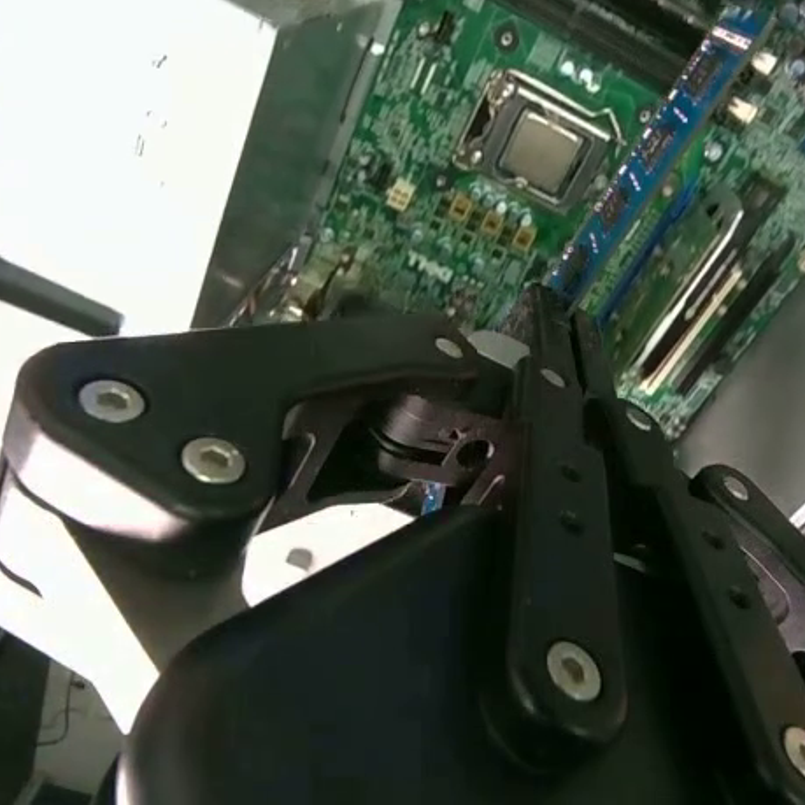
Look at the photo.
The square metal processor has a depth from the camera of thirty-four centimetres.
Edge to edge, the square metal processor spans three centimetres.
